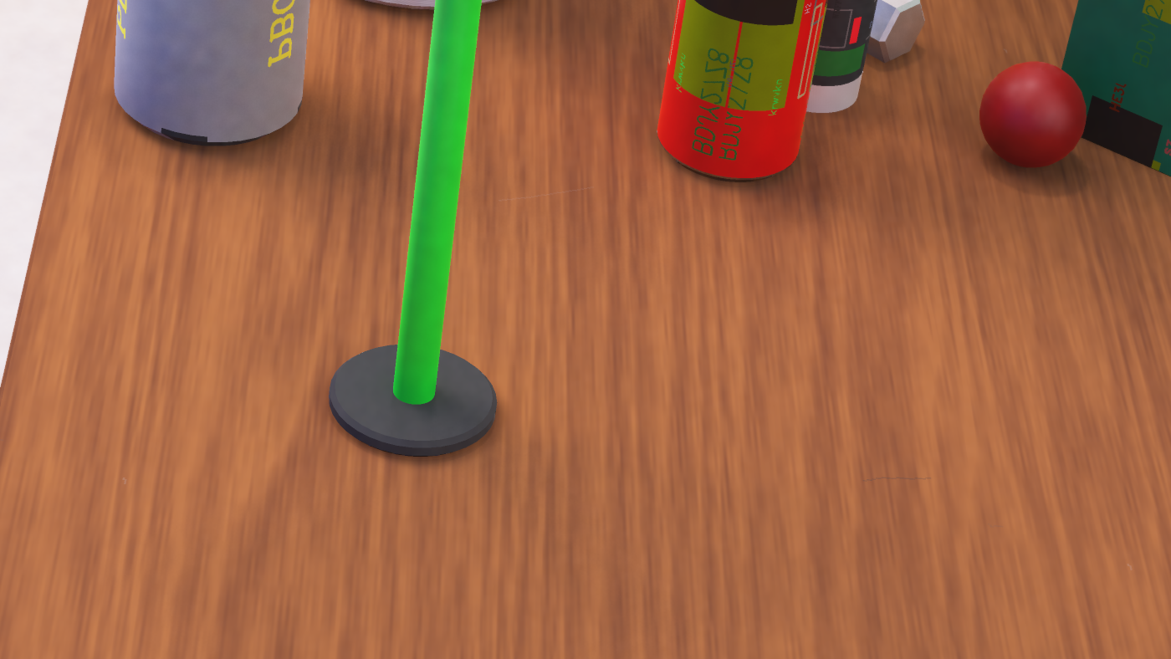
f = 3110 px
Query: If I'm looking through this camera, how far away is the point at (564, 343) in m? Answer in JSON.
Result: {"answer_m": 1.30}
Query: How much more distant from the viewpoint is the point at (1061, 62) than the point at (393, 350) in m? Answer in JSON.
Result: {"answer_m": 0.27}
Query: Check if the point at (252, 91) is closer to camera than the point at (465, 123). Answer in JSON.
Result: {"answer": false}
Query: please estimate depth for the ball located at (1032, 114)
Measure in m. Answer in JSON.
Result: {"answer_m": 1.42}
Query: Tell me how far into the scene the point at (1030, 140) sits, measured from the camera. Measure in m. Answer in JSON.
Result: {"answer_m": 1.43}
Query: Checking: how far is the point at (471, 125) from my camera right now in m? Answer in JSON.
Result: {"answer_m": 1.43}
